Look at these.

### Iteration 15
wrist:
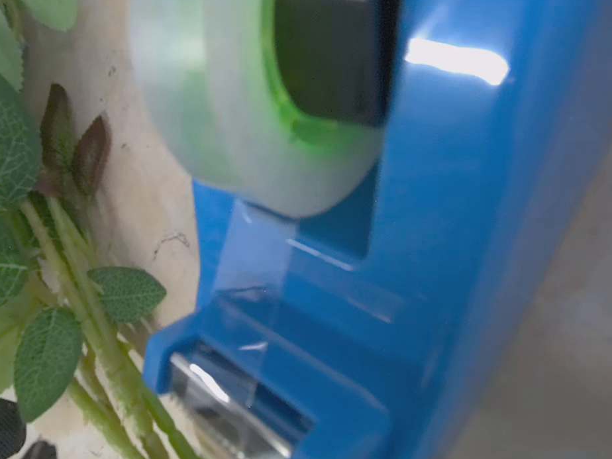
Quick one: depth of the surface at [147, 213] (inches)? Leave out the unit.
5.4
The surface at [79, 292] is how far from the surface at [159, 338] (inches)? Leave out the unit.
2.8
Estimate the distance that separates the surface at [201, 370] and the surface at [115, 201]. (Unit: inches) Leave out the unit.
3.6

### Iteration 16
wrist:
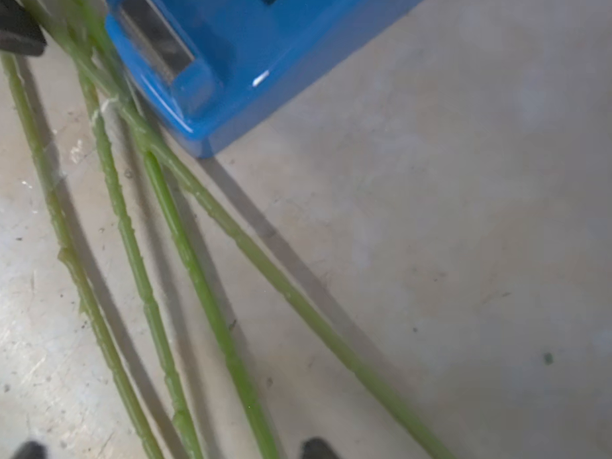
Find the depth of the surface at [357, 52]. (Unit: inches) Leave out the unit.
6.0
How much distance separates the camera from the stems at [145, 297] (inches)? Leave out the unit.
5.6
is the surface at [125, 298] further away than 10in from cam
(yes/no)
No
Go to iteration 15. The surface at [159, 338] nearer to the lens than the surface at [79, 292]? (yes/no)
Yes
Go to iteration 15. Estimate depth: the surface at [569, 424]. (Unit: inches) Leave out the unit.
3.6
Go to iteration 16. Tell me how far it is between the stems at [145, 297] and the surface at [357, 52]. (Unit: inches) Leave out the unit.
4.0
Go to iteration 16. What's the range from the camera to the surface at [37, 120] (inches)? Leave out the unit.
5.4
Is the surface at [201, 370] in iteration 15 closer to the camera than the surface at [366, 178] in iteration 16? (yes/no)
Yes
